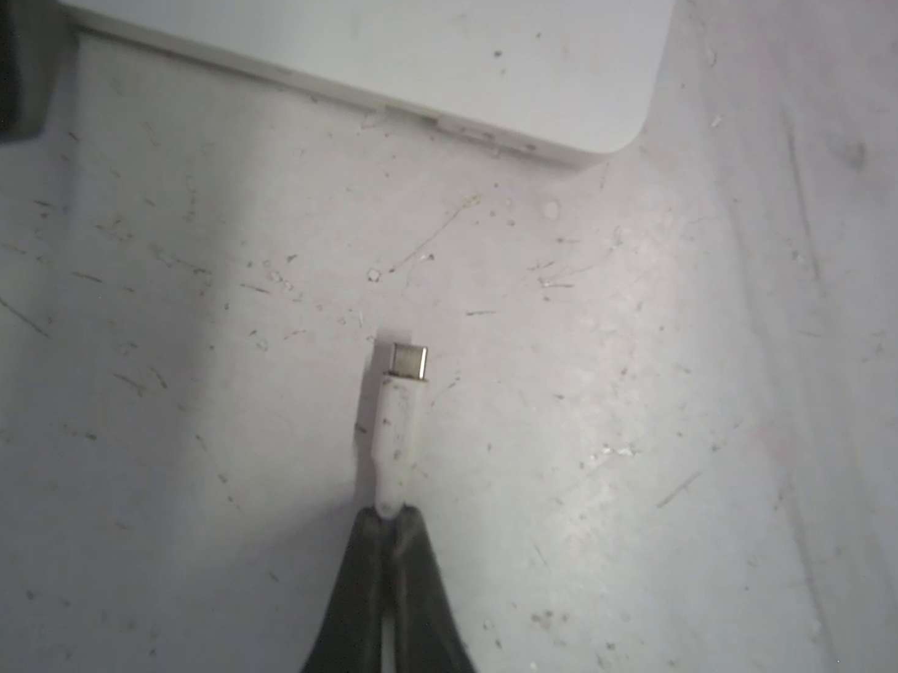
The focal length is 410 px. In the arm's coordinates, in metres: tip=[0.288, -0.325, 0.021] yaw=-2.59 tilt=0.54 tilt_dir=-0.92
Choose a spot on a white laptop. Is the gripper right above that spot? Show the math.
White laptop: at (388, 17)
Going straight down, the gripper lands at: (396, 522)
Offset right in the image ≈ 0.000 m
Offset up in the image ≈ 0.112 m
Image right, in the arm's axes = (cos(yaw), sin(yaw)) = (cos(-2.59), sin(-2.59)) = (-0.852, -0.524)
Image up, in the arm's axes = (-sin(yaw), cos(yaw)) = (0.524, -0.852)
Move = offset right * image right + offset up * image up = 0.000 * (-0.852, -0.524) + 0.112 * (0.524, -0.852) = (0.059, -0.095) m
Target = tip + move = (0.288, -0.325) + (0.059, -0.095) = (0.347, -0.420) m
Length of the move = sqrt(0.059^2 + (-0.095)^2) = 0.112 m
Lined up (within 0.02 m)? 0.112 >= 0.02, so no
